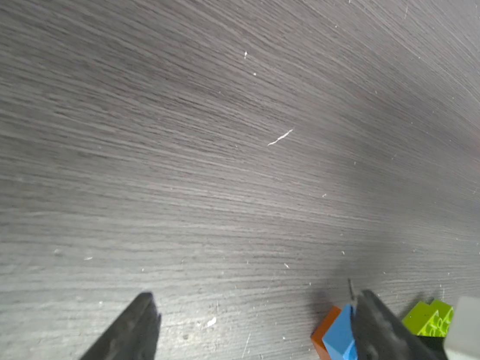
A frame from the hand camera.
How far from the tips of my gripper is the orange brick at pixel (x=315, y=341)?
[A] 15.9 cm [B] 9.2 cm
A
